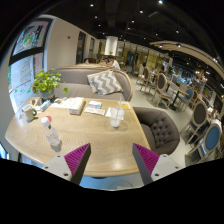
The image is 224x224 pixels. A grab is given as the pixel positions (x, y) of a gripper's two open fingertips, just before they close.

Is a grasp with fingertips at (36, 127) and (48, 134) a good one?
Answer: No

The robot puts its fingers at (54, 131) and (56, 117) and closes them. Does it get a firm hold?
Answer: No

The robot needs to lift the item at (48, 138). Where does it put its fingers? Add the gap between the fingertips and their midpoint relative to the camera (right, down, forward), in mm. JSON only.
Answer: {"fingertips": [[39, 128], [53, 122]], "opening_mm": 80, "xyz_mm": [-284, 58, 294]}

